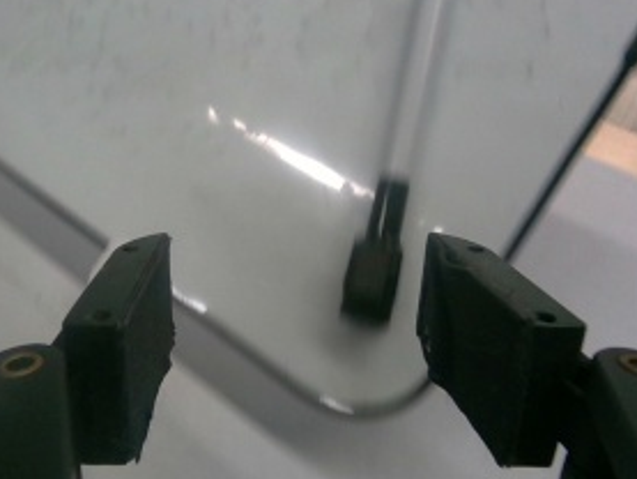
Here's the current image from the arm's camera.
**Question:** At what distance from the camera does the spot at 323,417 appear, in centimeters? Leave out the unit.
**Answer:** 18.9

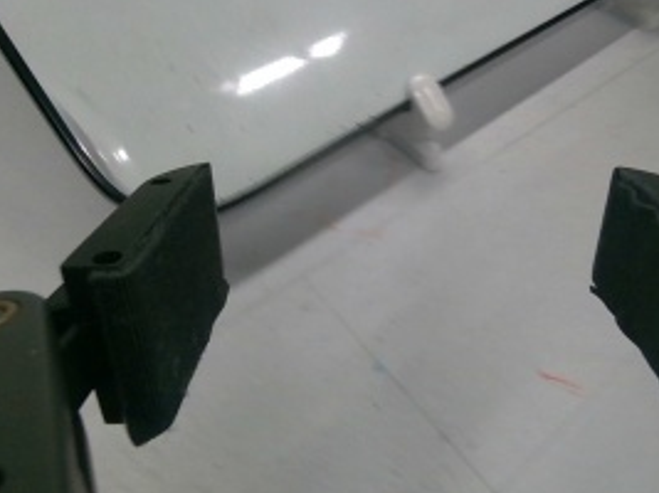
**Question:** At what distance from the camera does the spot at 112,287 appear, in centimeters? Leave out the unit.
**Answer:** 7.7

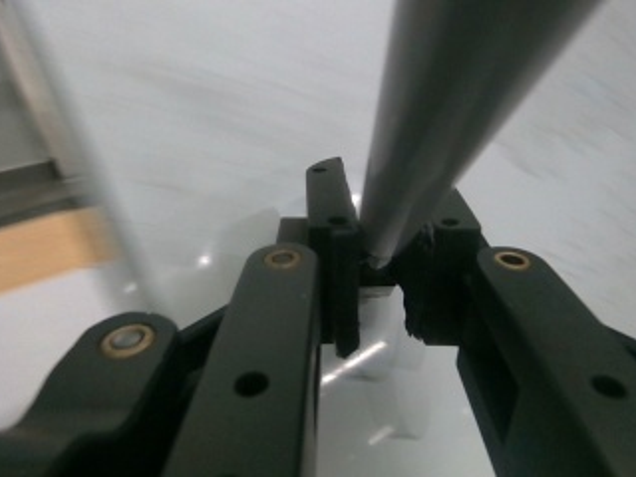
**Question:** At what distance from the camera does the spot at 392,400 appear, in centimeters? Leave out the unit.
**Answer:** 11.8

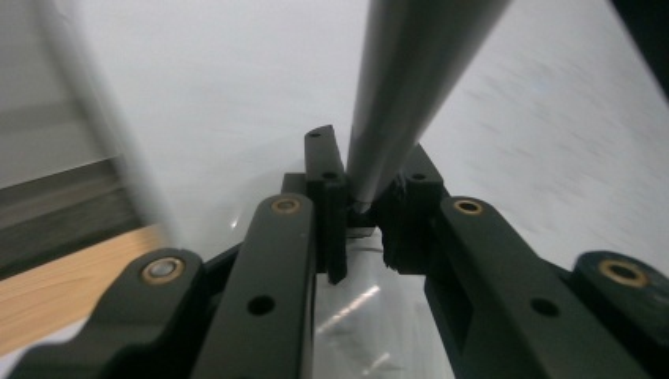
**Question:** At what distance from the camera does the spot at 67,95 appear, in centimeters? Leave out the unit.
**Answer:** 117.1

